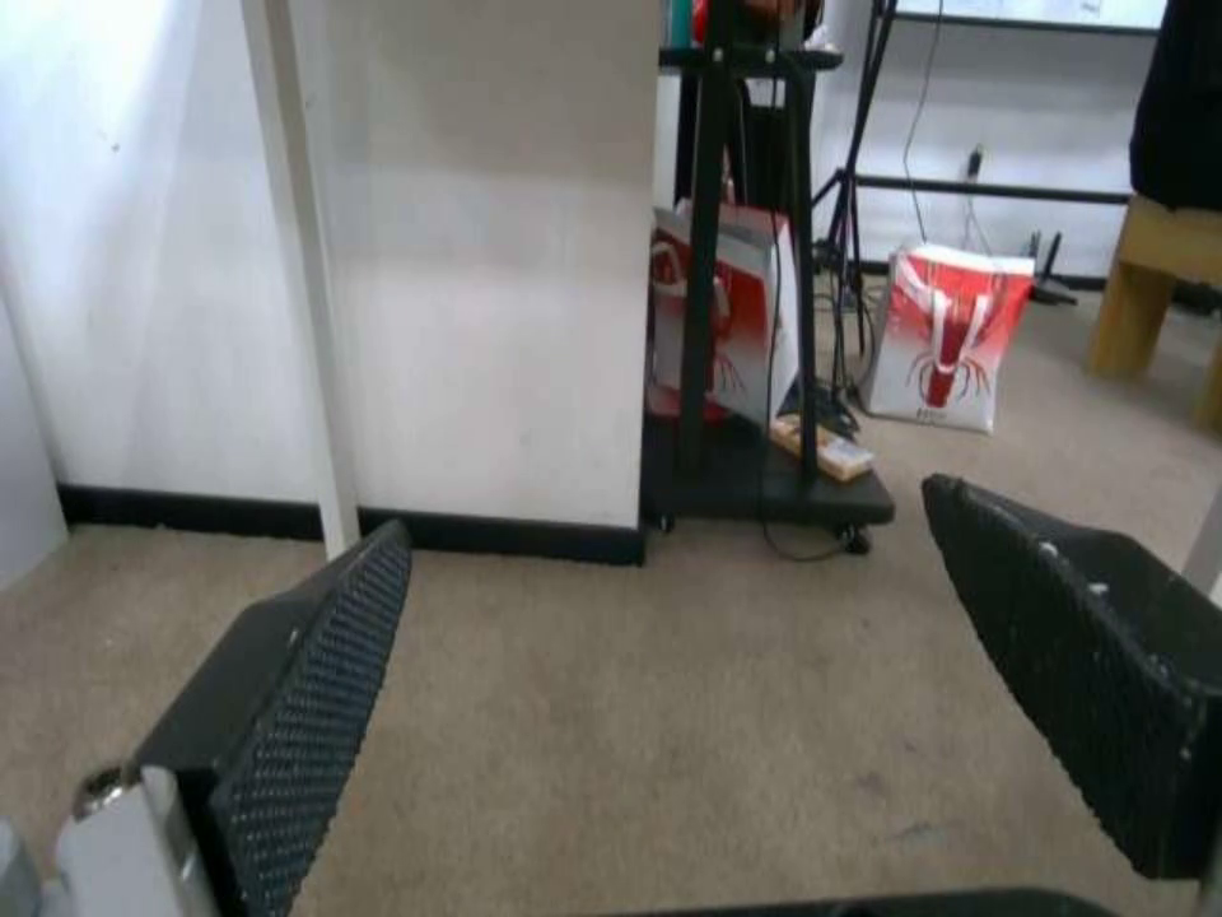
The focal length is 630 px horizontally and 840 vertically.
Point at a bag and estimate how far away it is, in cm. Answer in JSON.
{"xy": [956, 303], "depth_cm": 143.4}
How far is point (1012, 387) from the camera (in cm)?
179.2
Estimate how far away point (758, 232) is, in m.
1.040
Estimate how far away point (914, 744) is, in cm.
75.3
